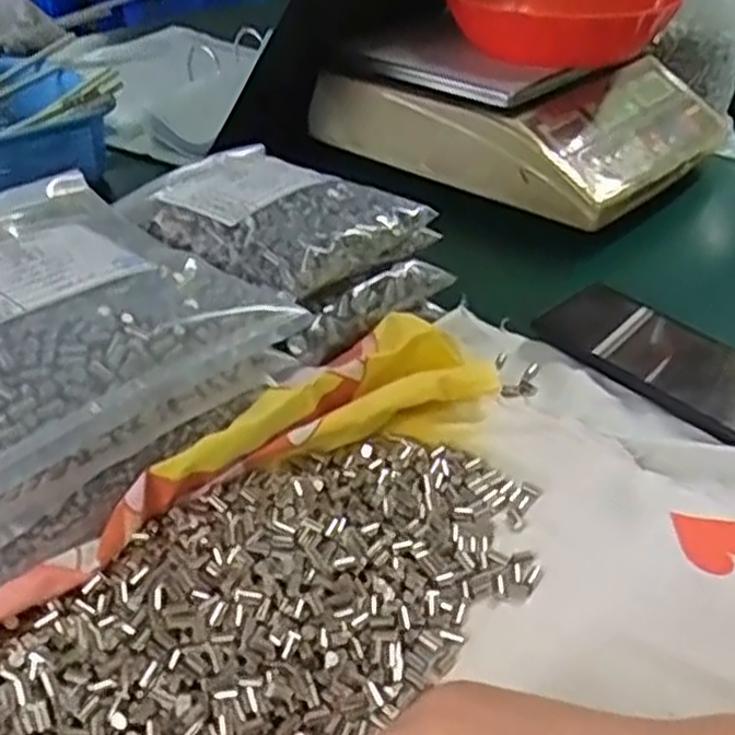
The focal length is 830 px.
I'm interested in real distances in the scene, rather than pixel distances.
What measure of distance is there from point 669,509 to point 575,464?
54 millimetres

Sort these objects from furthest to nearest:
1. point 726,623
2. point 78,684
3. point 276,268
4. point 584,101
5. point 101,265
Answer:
point 584,101, point 276,268, point 101,265, point 726,623, point 78,684

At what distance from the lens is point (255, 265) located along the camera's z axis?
1.550 ft

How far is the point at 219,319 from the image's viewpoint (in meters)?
0.417

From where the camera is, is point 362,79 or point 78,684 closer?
point 78,684

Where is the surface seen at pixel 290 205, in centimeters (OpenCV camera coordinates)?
(-4.7, -9.8, 50.5)

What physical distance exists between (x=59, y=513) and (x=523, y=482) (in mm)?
235

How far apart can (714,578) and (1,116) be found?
0.786m

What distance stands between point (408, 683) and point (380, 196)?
304 millimetres

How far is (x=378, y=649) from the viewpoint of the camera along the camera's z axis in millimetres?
360

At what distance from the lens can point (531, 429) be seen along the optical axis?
1.562ft

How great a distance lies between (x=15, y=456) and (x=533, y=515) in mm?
251

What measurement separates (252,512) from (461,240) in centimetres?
42.7

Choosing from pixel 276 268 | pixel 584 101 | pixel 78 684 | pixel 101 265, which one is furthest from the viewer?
pixel 584 101

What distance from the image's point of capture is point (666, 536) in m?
0.421

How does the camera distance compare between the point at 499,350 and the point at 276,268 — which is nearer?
the point at 276,268

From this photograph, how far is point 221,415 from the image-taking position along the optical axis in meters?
0.442

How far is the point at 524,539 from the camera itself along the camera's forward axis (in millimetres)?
418

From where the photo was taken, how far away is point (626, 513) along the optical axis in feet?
1.427

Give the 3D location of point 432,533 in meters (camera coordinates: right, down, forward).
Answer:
(0.032, 0.082, 0.412)

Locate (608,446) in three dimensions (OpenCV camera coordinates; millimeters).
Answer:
(134, 44, 459)

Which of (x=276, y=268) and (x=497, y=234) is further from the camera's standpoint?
(x=497, y=234)

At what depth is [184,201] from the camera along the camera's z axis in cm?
51.3
